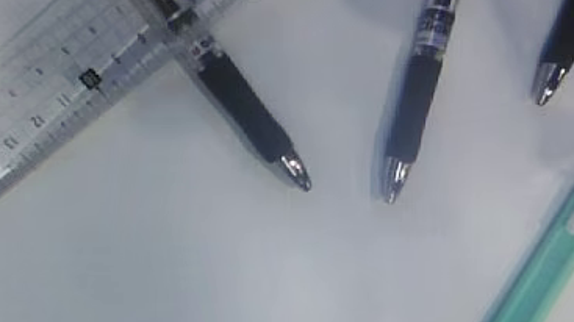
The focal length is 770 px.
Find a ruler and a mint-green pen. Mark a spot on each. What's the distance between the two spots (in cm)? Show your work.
Ruler: pixel (129, 22), depth: about 23.8 cm
Mint-green pen: pixel (548, 264), depth: about 30.0 cm
Offset in the image plane: about 17.0 cm
Depth offset = 30.0 - 23.8 = 6.2 cm
Straight-line distance = sqrt(offset in the image plane^2 + depth offset^2) = sqrt(17.0^2 + 6.2^2) = 18.1 cm
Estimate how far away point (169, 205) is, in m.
0.251
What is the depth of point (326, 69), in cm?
27.0
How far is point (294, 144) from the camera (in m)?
0.267
